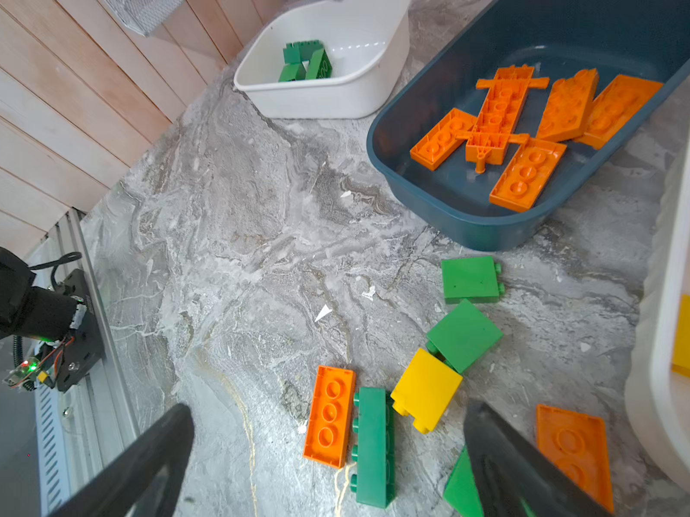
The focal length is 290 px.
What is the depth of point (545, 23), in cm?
28.6
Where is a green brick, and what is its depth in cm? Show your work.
Pixel: (464, 334)
Edges: (442, 356), (485, 315)
Size in pixels = sqrt((485 - 442)**2 + (356 - 315)**2) = 59 px
Physical size ~ 3.9 cm
Depth = focal length * physical size / size in pixels = 290 * 3.9 / 59 = 19.2 cm
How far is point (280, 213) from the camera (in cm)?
36.5
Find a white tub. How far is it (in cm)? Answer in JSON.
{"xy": [361, 29], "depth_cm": 42.1}
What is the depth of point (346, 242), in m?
0.31
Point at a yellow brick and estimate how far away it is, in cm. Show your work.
Pixel: (430, 381)
Edges: (411, 414), (441, 363)
Size in pixels = sqrt((441 - 411)**2 + (414 - 363)**2) = 59 px
Physical size ~ 3.8 cm
Depth = focal length * physical size / size in pixels = 290 * 3.8 / 59 = 18.7 cm
